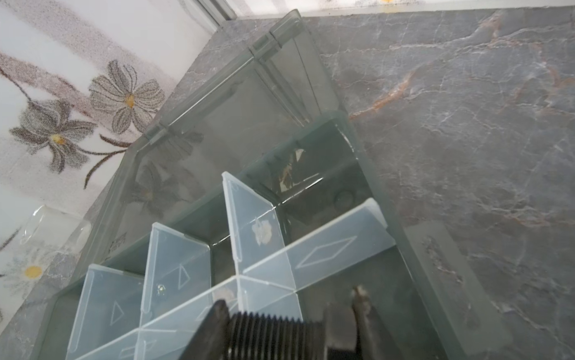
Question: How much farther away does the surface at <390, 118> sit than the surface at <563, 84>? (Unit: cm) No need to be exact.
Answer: 5 cm farther.

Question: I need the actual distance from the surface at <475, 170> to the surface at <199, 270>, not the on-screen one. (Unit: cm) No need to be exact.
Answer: The distance is about 19 cm.

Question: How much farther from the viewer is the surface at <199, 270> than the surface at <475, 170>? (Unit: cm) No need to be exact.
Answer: Around 6 cm deeper.

